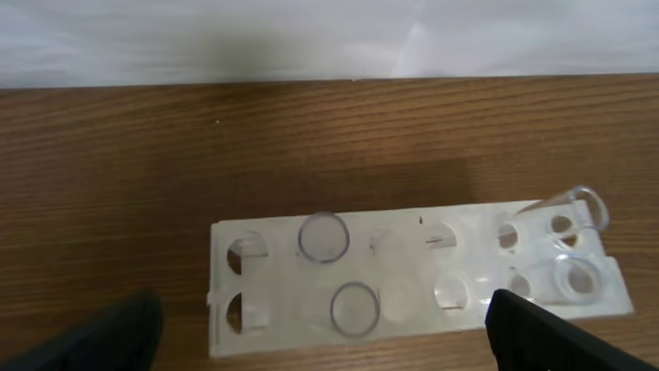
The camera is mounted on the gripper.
<question>How much is the width of the white rack?</question>
<answer>About 5.5 cm across.</answer>
<question>How much does the white rack measure along its longest side?</question>
<answer>It measures roughly 18.4 cm.</answer>
